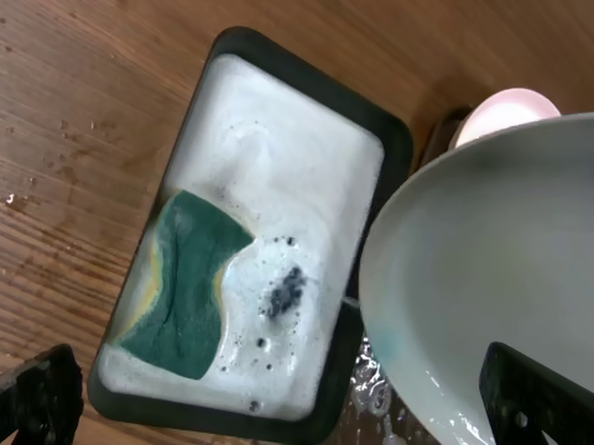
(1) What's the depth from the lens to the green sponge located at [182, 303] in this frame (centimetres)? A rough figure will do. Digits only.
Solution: 26
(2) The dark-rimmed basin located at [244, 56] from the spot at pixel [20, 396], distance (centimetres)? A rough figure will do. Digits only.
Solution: 28
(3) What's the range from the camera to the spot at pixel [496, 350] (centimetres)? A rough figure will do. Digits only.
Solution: 9
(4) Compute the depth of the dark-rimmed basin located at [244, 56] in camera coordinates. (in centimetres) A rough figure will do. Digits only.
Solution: 31
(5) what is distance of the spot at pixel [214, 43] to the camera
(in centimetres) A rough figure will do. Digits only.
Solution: 30
